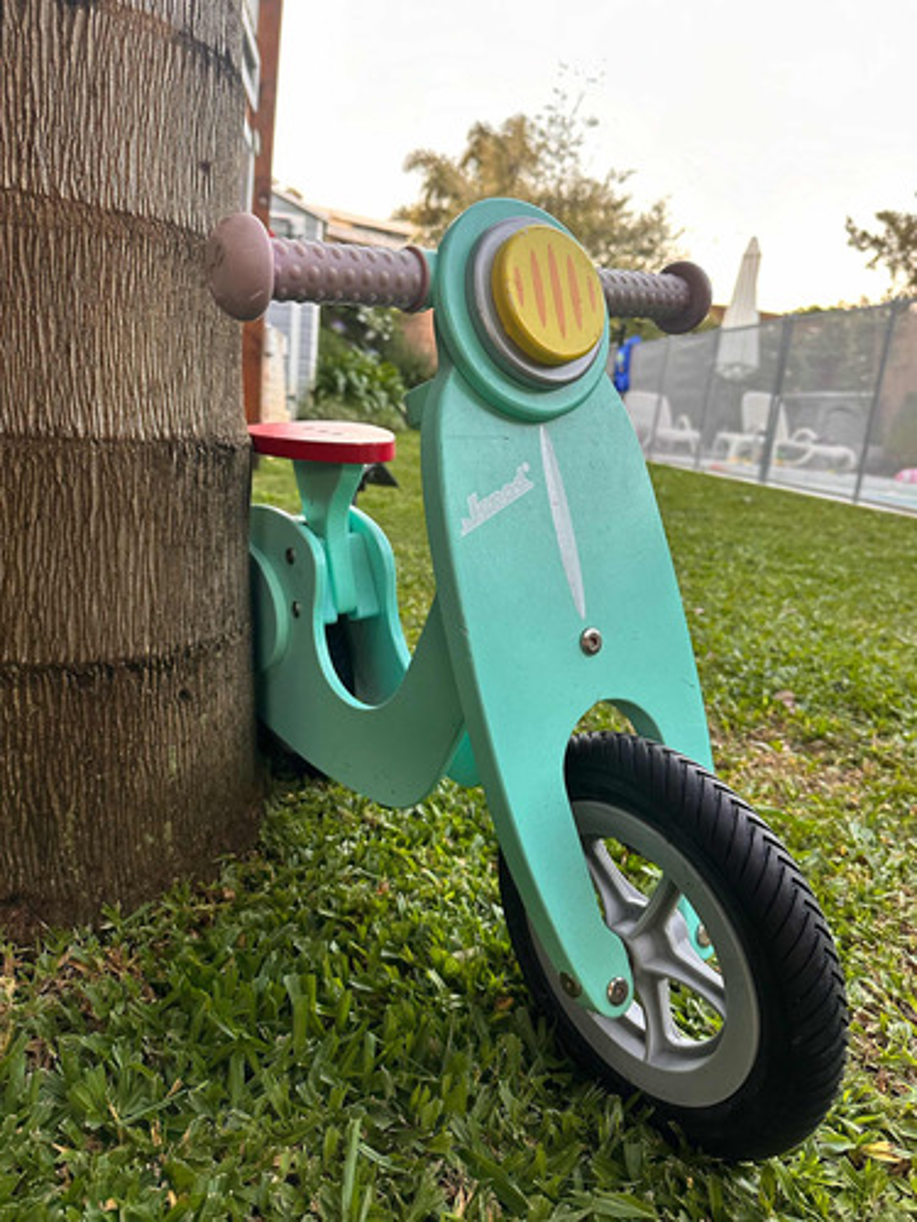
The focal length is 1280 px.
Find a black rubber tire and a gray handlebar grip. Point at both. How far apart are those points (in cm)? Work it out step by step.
Black rubber tire: pixel (751, 925), depth: about 69.7 cm
Gray handlebar grip: pixel (306, 272), depth: about 73.8 cm
Gap across the image: about 44.3 cm
Depth gap = 73.8 - 69.7 = 4.1 cm
Total distance = sqrt(gap across the image^2 + depth gap^2) = sqrt(44.3^2 + 4.1^2) = 44.5 cm
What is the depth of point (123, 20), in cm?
78.4
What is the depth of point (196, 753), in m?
0.933
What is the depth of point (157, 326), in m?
0.834
